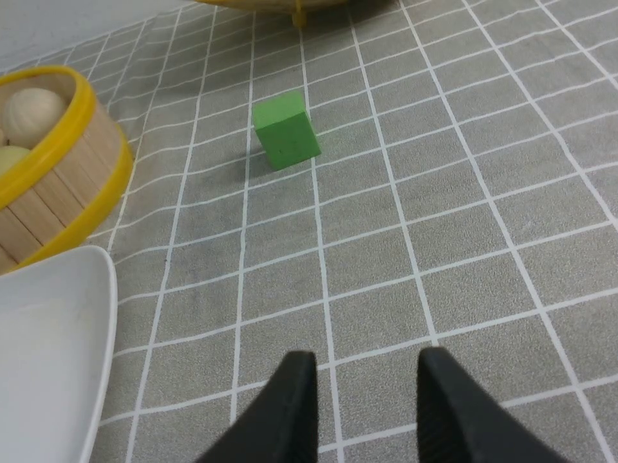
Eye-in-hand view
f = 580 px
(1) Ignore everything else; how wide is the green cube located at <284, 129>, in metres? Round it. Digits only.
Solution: 0.03
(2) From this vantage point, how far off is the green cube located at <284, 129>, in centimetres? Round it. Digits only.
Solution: 38
